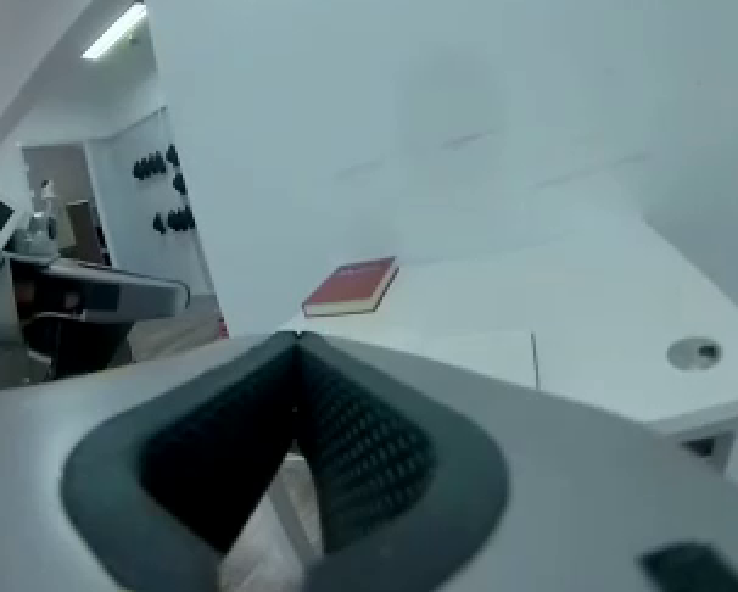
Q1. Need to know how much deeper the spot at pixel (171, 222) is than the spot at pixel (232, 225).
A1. 292.2 cm

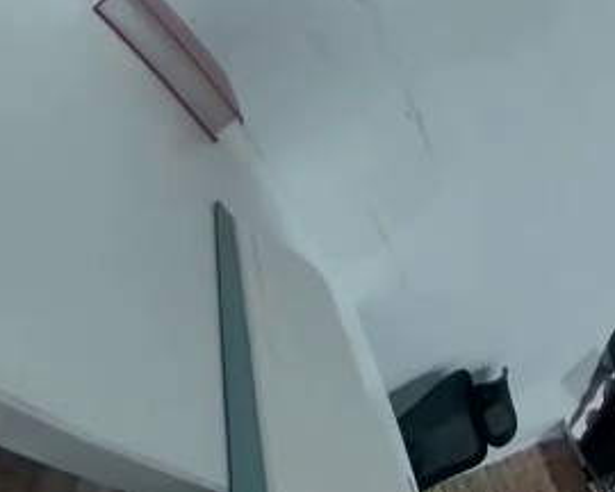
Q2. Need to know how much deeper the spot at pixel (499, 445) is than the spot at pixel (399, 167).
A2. 42.0 cm

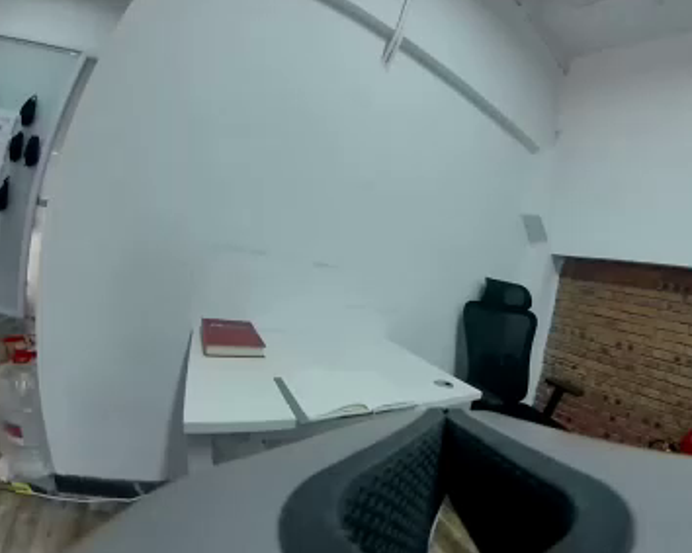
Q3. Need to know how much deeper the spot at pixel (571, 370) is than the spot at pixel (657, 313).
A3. 44.0 cm

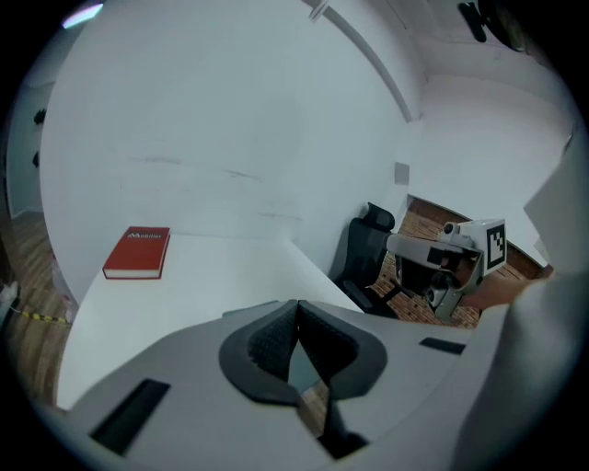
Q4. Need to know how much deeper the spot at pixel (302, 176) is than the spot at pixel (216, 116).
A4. 28.9 cm

